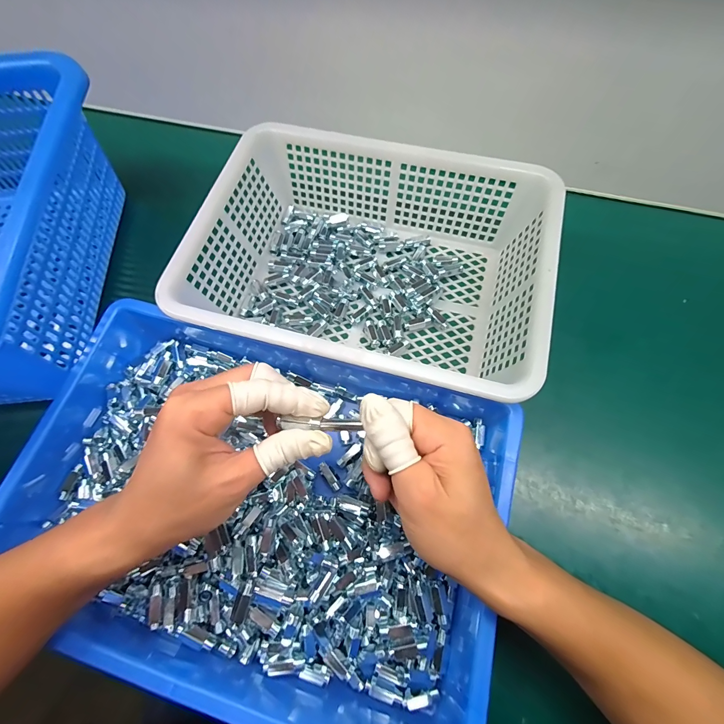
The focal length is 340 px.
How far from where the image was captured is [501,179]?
12.78 inches

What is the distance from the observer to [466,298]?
36.2 centimetres

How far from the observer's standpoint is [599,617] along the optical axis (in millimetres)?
181

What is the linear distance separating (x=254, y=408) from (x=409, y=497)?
0.095 m

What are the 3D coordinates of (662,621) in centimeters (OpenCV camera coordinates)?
(22.7, 19.7, 25.5)

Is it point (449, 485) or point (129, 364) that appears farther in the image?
point (129, 364)

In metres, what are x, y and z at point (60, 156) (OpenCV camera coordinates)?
(-0.258, -0.176, 0.288)

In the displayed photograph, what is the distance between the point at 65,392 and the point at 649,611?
49.5cm

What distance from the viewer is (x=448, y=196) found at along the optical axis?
0.350 m

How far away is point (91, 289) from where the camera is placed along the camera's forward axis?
1.159ft

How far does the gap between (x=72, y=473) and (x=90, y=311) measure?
0.163 metres

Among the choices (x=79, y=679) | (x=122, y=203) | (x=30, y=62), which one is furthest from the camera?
(x=79, y=679)

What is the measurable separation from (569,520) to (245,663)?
273 millimetres

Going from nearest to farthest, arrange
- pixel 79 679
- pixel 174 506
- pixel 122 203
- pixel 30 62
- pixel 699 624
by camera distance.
pixel 174 506 < pixel 699 624 < pixel 30 62 < pixel 122 203 < pixel 79 679

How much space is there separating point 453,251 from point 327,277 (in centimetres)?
14.7

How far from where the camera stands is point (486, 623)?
212mm

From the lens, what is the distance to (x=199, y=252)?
303 mm

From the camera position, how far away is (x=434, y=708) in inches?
9.36

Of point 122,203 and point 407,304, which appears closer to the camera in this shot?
point 407,304

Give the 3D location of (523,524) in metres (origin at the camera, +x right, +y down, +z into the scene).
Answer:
(0.138, 0.139, 0.287)

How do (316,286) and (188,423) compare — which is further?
(316,286)

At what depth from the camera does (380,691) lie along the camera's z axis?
0.241 m

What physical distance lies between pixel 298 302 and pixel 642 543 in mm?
380
